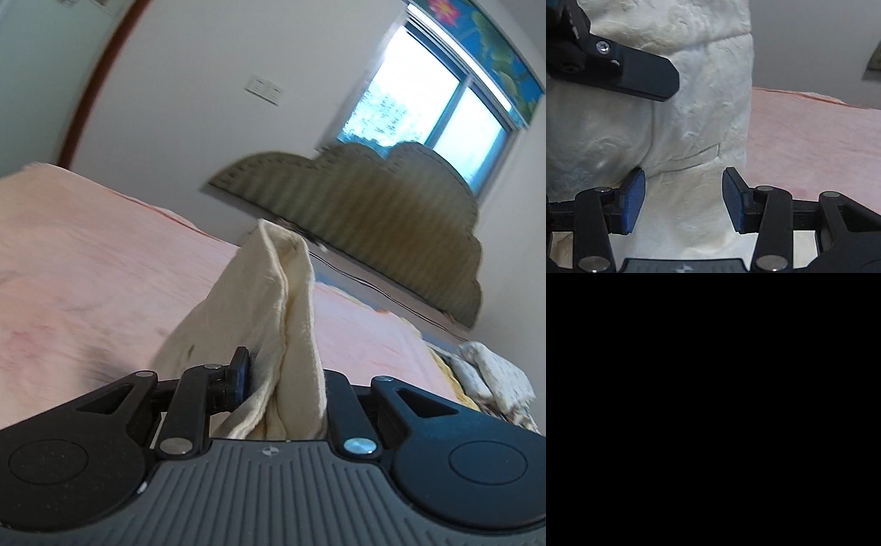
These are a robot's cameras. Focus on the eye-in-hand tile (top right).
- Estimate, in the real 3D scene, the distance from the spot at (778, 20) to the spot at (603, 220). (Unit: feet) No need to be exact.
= 5
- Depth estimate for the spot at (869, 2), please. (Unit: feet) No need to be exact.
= 4
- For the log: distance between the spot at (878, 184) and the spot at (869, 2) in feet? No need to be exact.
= 4
